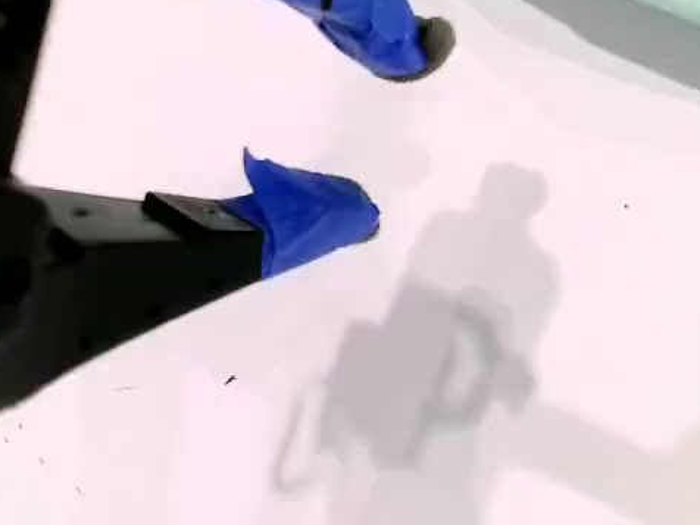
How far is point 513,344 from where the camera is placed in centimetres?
15.4

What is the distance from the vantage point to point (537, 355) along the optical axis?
0.150m

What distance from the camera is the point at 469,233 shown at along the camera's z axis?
16.3 centimetres

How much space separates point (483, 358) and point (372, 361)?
35 millimetres

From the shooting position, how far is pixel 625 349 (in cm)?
13.7

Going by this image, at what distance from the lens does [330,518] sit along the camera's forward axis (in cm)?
18.0

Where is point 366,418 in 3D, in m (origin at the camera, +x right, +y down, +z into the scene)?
(0.005, 0.047, 0.177)

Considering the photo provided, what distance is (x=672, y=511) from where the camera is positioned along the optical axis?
0.128m

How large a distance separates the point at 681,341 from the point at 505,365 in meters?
0.044

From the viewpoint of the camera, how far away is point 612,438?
0.449 feet

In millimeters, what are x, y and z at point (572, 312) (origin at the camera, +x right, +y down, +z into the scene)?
(57, 13, 145)

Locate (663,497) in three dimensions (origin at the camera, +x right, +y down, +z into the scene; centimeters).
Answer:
(7.3, 5.5, 13.0)

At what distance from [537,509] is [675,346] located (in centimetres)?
5.4

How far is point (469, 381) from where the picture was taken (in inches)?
6.31

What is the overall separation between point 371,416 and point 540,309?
6.1 cm

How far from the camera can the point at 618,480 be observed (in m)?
0.136
